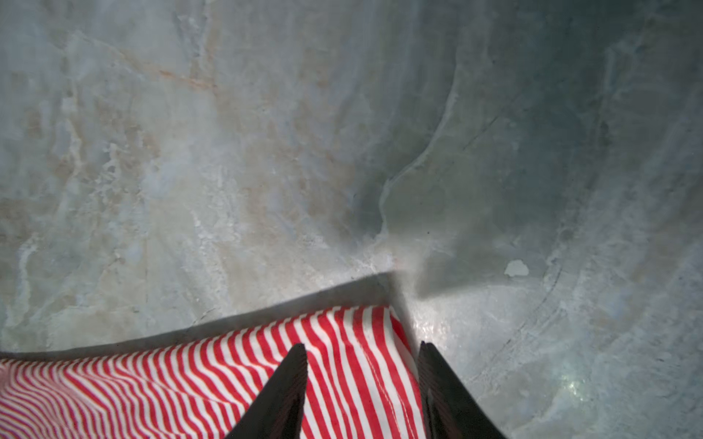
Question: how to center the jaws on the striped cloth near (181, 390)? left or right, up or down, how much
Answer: 11.0 centimetres left, 7.3 centimetres down

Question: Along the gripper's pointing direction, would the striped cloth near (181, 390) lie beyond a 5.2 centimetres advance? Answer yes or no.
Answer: No

